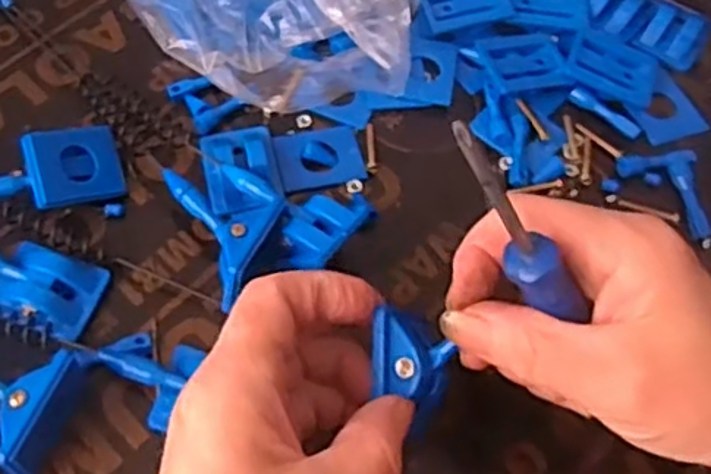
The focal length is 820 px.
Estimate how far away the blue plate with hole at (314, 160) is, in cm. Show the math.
Opposite edges: (277, 167), (362, 151)
Physical span ≈ 4.2 cm
Span in pixels = √((362 - 277)² + (167 - 151)²) = 86 px
Distance from the camera = focal length × physical span / span in pixels = 820 × 4.2 / 86 = 40.0 cm
